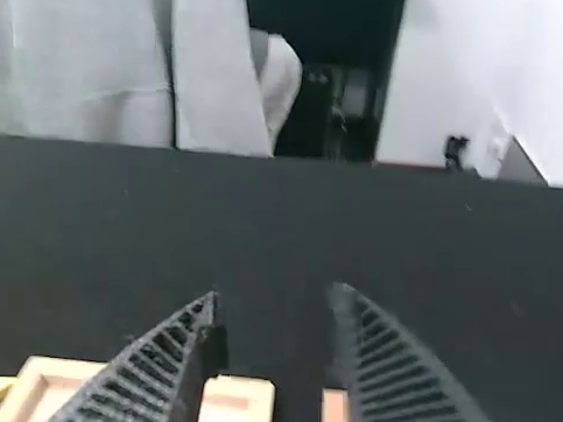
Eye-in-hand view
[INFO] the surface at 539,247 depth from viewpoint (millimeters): 357
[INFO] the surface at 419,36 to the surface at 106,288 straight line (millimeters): 1071
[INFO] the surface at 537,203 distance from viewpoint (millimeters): 401
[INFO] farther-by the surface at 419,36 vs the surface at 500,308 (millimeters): 905
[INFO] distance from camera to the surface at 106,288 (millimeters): 327
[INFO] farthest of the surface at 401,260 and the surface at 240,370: surface at 401,260
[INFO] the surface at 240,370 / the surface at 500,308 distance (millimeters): 153
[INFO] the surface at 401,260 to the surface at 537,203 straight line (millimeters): 133
